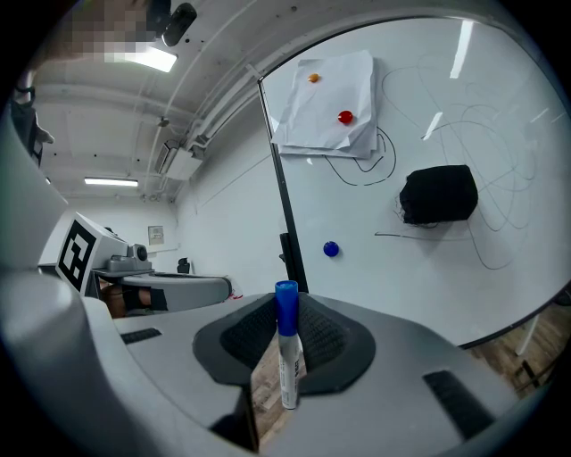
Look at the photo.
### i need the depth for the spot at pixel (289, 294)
9.8cm.

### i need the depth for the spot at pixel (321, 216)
26.0cm.

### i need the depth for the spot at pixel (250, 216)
172.2cm.

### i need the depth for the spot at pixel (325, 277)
25.9cm.

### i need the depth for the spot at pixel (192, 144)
174.2cm.

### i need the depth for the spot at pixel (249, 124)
172.8cm.

